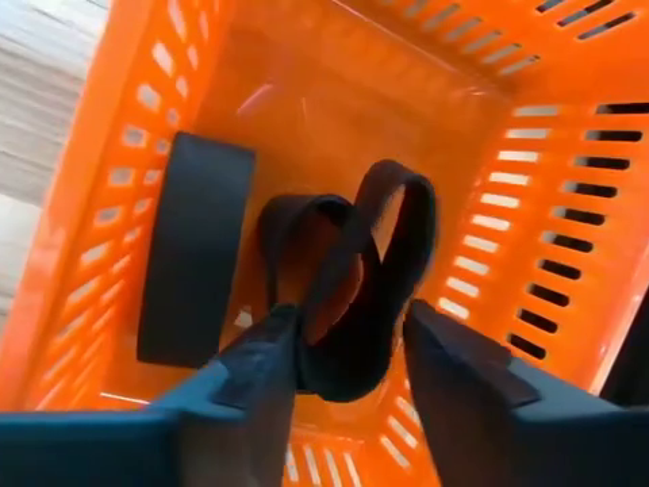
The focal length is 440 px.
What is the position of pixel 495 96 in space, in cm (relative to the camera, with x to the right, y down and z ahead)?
(5.3, -4.5, 13.6)

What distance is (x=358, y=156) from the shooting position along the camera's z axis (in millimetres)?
127

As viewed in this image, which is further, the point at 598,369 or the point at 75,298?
the point at 598,369

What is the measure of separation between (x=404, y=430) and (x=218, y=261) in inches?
3.21

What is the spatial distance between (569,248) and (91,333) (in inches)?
4.48

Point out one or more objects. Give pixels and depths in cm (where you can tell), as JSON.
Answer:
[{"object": "twisted black rubber band", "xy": [345, 271]}, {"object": "orange basket", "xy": [522, 176], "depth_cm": 12.8}]

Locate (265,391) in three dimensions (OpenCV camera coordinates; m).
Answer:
(-0.009, 0.022, 0.065)

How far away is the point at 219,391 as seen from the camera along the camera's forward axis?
6.1 centimetres

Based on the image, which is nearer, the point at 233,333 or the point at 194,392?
the point at 194,392

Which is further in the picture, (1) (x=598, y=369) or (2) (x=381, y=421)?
(2) (x=381, y=421)

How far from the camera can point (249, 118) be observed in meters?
0.115

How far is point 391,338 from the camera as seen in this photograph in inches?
4.02

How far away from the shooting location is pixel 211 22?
0.098m

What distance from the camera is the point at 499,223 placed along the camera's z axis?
0.130 m

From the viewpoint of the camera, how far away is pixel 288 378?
86 mm

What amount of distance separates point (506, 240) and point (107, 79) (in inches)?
4.28

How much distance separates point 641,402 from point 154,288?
0.183 m

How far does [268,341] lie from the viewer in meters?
0.079
